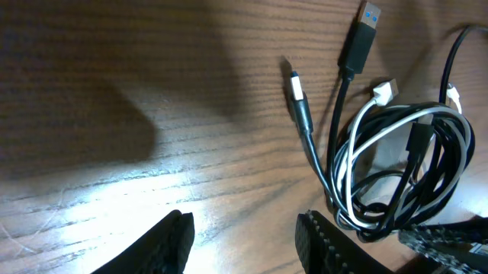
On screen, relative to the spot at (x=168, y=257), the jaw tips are higher.
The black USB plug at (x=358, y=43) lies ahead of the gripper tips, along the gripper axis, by 9 cm.
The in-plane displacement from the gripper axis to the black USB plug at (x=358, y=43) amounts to 7 cm right and 6 cm up.
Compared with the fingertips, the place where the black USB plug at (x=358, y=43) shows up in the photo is higher.
